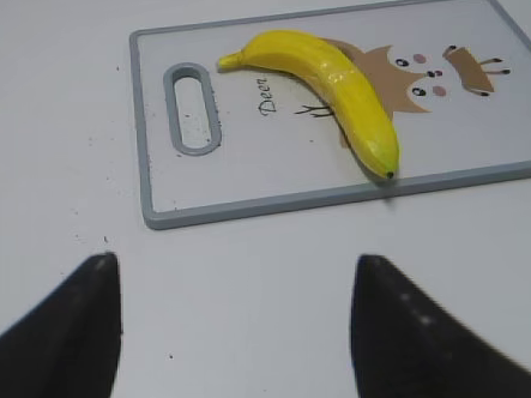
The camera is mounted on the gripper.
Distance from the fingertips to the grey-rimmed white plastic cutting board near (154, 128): 0.371 m.
